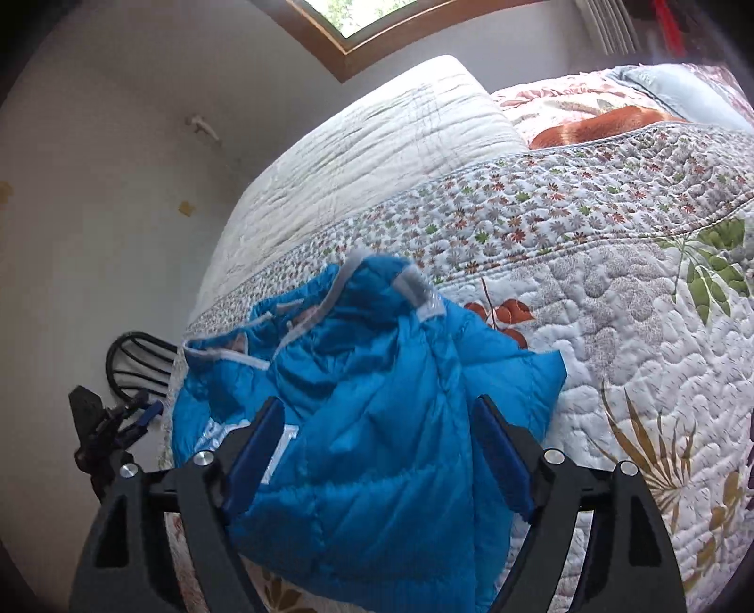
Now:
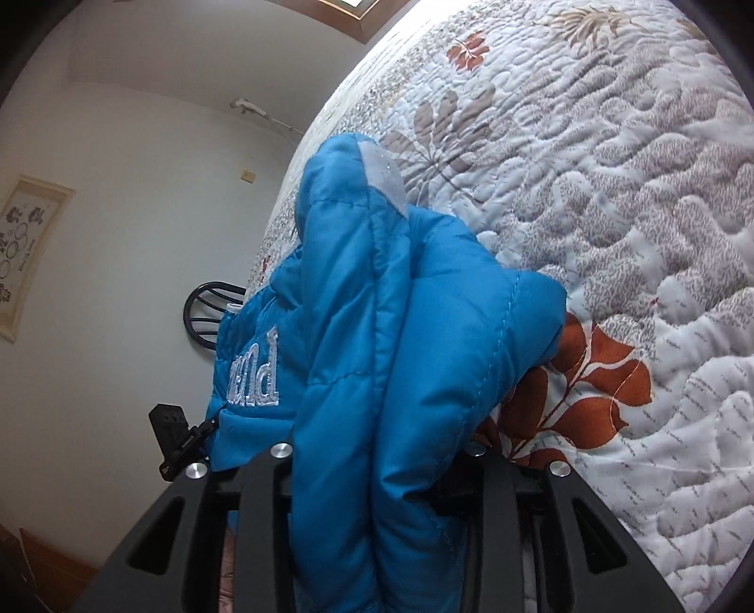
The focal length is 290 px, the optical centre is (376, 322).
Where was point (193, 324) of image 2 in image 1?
[116, 376]
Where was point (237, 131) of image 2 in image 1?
[185, 151]
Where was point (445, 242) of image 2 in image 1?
moved
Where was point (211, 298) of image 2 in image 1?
[134, 349]
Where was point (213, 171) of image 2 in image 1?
[152, 197]
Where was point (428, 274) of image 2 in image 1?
moved
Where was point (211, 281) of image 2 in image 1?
[136, 331]
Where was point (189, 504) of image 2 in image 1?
on the gripper
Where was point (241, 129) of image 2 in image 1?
[190, 149]
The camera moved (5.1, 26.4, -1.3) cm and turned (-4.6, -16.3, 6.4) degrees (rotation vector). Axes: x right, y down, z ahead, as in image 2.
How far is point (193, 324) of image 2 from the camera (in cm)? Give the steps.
Same point in image 1: (116, 376)
Lens distortion: too large to triangulate
Estimated depth ~ 120.4 cm
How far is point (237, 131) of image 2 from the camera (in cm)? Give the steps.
Same point in image 1: (185, 151)
Lens distortion: too large to triangulate
Estimated depth ~ 155.7 cm
